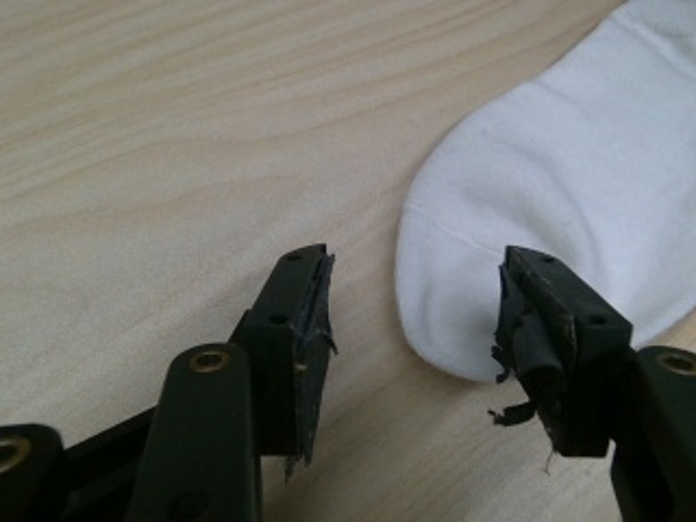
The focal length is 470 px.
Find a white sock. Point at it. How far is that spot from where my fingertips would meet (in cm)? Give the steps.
Where the fingertips would meet: at (416, 292), depth ≈ 11.4 cm
White sock: at (620, 168), depth ≈ 14.7 cm
Forward = object depth − fingertip depth = 14.7 − 11.4 = 3.3 cm
Right of the fingertips ≈ 6.7 cm
Down from the fingertips ≈ -3.6 cm
Total distance = √(forward² + right² + down²) = √(3.3² + 6.7² + (-3.6)²) = 8.3 cm
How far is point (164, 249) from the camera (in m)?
0.11
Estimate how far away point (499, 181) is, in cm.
12.0
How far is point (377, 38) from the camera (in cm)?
15.4
